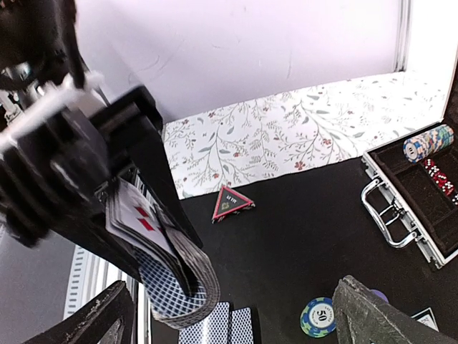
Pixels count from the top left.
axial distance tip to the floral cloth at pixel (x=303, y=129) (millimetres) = 375
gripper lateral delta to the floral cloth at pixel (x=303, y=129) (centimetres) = 13.9 to the right
